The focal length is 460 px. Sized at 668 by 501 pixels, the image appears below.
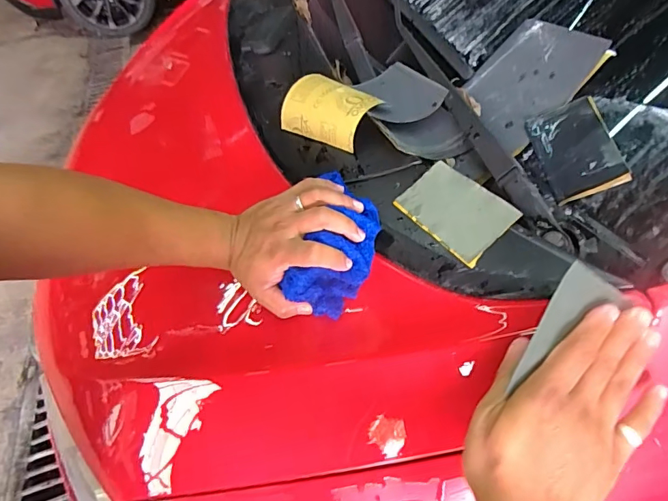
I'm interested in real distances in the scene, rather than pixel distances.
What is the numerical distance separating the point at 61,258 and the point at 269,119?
379 millimetres

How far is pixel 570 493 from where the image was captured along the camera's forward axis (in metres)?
0.30

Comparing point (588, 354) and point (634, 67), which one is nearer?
point (588, 354)

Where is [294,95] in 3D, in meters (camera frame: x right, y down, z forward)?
(-0.053, -0.211, 0.621)

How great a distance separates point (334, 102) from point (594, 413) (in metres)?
0.44

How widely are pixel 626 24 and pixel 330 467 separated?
0.57m

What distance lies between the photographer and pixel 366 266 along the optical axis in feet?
1.52

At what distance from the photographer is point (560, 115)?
49.4 cm

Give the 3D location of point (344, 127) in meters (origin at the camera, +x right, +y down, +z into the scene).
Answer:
(0.013, -0.151, 0.555)

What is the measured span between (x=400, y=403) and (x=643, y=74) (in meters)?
0.41

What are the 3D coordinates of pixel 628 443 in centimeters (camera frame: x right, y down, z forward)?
(21.2, 13.8, 32.6)

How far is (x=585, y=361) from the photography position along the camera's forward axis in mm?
324

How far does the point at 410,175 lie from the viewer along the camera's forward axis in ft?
1.69

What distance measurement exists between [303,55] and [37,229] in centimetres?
56.9

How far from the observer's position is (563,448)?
1.013 feet

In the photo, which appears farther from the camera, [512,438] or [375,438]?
[375,438]

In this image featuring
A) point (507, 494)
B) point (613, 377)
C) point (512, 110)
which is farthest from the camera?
point (512, 110)

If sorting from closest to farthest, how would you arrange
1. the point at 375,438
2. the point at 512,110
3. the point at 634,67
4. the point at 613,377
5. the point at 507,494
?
the point at 507,494
the point at 613,377
the point at 375,438
the point at 634,67
the point at 512,110

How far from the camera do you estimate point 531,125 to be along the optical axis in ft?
1.69

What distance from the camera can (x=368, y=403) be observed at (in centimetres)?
42.8

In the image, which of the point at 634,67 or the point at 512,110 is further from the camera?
the point at 512,110

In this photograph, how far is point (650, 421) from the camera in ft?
1.07

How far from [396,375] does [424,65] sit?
0.44 metres
